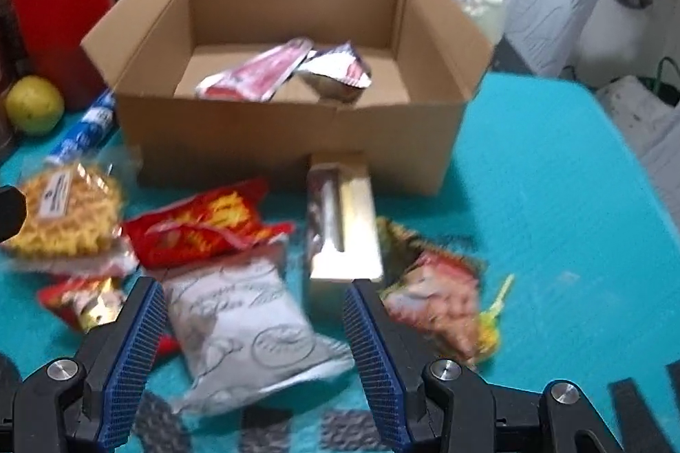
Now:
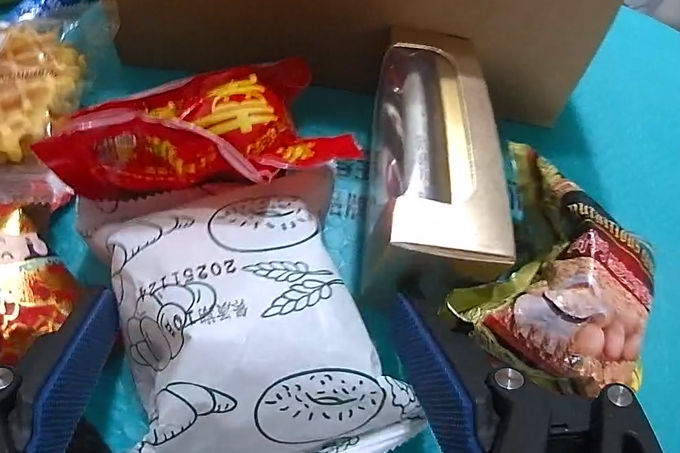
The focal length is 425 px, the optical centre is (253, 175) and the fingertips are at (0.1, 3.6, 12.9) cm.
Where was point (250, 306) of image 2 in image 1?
[244, 302]
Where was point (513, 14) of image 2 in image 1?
[387, 133]
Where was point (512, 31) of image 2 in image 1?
[389, 142]
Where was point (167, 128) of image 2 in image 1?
[191, 228]
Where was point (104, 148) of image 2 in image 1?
[159, 241]
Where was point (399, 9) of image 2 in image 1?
[316, 141]
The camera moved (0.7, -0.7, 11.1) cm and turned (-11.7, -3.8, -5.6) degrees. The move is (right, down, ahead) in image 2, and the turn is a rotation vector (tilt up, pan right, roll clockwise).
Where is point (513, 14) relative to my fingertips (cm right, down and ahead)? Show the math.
Same point in image 1: (387, 133)
Lens distortion: too large to triangulate
Depth ~ 13.4 cm
Right of the camera ~ 10.1 cm
Down from the camera ~ -6.3 cm
Offset = (right, down, depth) - fingertips = (10.1, -6.3, 13.4) - (0.1, 3.6, 12.9) = (10.0, -9.9, 0.5) cm
Between the fingers? no
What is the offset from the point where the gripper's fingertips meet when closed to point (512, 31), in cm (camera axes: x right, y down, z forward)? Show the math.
Same point in image 1: (389, 142)
Lens distortion: too large to triangulate
Depth ~ 14.1 cm
Right of the camera ~ 10.4 cm
Down from the camera ~ -5.8 cm
Offset = (right, down, depth) - fingertips = (10.4, -5.8, 14.1) - (0.1, 3.6, 12.9) = (10.3, -9.4, 1.2) cm
Between the fingers? no
